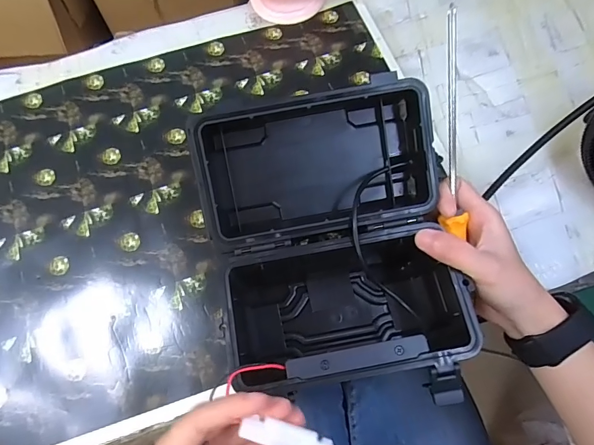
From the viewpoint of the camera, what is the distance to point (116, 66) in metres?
0.461

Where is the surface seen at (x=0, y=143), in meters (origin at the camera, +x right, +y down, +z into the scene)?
(-0.329, -0.087, 0.424)

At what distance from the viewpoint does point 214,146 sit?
0.313 metres

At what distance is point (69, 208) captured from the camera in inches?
15.64

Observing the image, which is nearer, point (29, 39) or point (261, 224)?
point (261, 224)

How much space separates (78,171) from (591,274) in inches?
20.55

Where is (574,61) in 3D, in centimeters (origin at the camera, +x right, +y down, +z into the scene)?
(31.1, -18.1, 45.5)

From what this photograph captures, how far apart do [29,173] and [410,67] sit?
439mm

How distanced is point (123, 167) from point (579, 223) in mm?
461

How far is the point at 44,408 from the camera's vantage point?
1.096ft

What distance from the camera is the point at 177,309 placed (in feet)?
1.198

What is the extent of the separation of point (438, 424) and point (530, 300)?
0.256 meters

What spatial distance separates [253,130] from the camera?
0.314 metres

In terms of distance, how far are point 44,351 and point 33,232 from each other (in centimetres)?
12.1

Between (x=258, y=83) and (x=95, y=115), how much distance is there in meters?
0.188

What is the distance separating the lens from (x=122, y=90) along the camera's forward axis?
0.450 metres

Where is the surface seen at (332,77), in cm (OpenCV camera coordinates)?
(4.0, -16.5, 45.2)

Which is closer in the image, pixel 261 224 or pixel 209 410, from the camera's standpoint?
pixel 209 410

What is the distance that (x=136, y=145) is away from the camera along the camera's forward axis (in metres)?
0.423

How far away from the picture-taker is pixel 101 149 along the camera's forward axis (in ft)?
1.383

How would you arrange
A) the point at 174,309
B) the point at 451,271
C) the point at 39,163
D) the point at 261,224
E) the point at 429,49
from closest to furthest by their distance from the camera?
the point at 451,271
the point at 261,224
the point at 174,309
the point at 39,163
the point at 429,49

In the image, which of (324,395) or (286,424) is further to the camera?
(324,395)

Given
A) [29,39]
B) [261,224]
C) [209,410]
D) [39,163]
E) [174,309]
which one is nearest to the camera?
[209,410]
